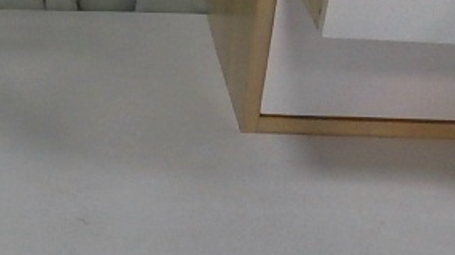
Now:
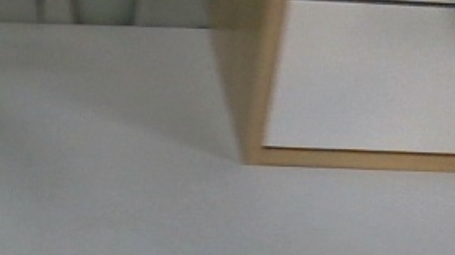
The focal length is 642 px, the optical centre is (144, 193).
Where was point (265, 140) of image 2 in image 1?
[262, 109]
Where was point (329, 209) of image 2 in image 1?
[324, 171]
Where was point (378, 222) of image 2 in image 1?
[372, 181]
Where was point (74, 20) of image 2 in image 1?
[77, 6]
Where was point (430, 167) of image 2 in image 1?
[421, 134]
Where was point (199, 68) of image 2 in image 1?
[198, 49]
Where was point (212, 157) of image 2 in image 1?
[211, 127]
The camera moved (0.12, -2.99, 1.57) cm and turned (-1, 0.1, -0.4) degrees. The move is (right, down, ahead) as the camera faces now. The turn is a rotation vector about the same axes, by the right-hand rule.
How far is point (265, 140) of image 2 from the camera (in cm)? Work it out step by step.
Match in image 1: (262, 109)
Lens distortion: small
Without the rotation = (262, 109) rotated by (1, -0.1, 0.4) degrees = (262, 98)
Parallax in y = 98 − 140 = -42 px
Pixels from centre = 98 − 193 = -95 px
Depth = (focal length × move down − pixels from centre × move ahead) / parallax = (642 × (-2.99) − (-95) × 1.57) / (-42) = (-1919.58 − (-149.15)) / (-42) = -1770.43 / (-42) = 42.2 cm
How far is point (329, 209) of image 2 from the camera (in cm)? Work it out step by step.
Match in image 1: (324, 171)
Lens distortion: small
Without the rotation = (324, 171) rotated by (1, -0.1, 0.4) degrees = (323, 161)
Parallax in y = 161 − 209 = -48 px
Pixels from centre = 161 − 193 = -32 px
Depth = (focal length × move down − pixels from centre × move ahead) / parallax = (642 × (-2.99) − (-32) × 1.57) / (-48) = (-1919.58 − (-50.24)) / (-48) = -1869.34 / (-48) = 38.9 cm
